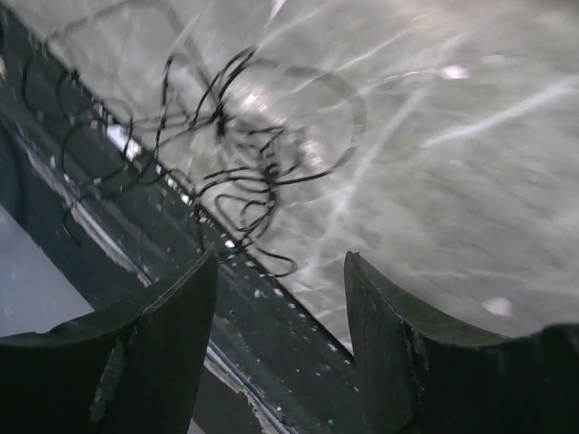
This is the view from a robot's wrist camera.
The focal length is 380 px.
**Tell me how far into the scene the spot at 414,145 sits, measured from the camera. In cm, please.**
Approximately 16.9 centimetres.

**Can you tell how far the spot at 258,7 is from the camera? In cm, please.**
It's about 18.3 centimetres away.

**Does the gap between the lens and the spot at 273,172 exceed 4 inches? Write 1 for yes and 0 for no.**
1

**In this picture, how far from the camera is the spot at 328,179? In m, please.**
0.187 metres.

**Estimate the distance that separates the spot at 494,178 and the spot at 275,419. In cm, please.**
Somewhere around 18.1 centimetres.

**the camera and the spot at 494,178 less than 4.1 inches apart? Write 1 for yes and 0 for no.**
0

